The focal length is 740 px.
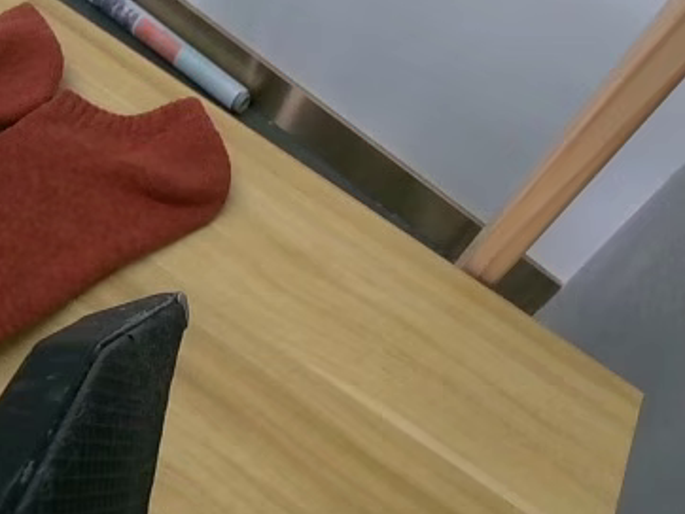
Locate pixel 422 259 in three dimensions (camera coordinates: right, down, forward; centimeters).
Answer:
(4.2, 0.2, 38.6)

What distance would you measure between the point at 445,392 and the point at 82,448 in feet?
0.916

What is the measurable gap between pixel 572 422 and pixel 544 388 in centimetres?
2.0

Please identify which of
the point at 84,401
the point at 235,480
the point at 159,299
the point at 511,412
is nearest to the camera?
the point at 84,401

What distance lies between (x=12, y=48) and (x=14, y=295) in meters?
0.136

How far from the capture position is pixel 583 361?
38.1 centimetres

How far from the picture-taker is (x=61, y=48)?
36.7 centimetres

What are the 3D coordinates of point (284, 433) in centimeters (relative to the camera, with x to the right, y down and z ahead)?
(-2.2, 7.0, 29.7)

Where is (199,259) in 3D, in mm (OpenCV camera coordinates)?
(-63, 1, 334)

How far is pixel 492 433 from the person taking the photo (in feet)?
1.091

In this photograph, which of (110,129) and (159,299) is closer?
(159,299)

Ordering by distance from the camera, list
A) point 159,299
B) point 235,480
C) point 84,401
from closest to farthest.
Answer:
point 84,401
point 159,299
point 235,480

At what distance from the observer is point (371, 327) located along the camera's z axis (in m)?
0.346

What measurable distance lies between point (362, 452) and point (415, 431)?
0.028m

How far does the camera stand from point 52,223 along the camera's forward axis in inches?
12.28

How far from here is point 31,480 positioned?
2.50 inches

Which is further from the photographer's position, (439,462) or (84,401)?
(439,462)

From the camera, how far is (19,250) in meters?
0.300

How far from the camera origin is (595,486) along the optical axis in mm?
334

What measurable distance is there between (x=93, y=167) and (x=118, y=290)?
64mm

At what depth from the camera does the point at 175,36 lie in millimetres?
1294

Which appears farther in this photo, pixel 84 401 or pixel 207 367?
pixel 207 367
